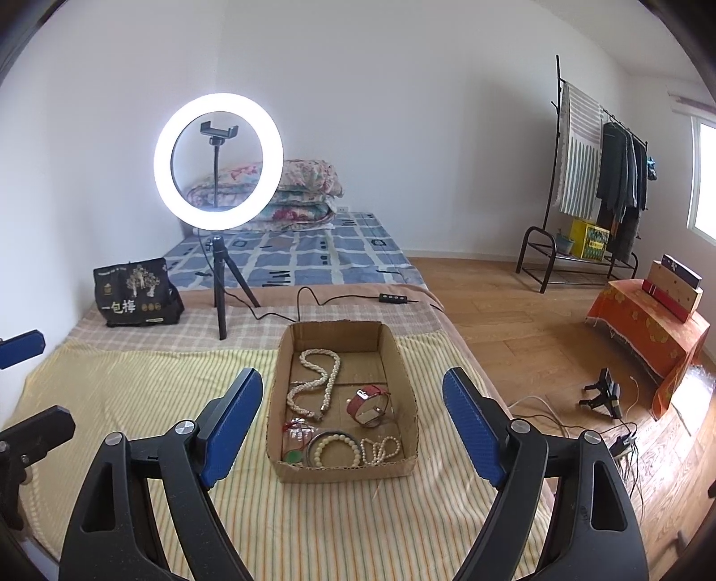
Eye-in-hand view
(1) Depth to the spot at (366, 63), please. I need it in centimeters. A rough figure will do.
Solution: 123 centimeters
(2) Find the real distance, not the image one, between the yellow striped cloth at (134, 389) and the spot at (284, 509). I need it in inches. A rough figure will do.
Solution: 13 inches
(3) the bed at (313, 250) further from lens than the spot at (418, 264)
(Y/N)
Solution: N
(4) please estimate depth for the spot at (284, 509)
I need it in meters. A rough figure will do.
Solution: 0.24 meters
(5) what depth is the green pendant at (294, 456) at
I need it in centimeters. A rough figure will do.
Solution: 29 centimeters
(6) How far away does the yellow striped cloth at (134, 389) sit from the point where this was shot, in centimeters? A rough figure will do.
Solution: 35 centimeters
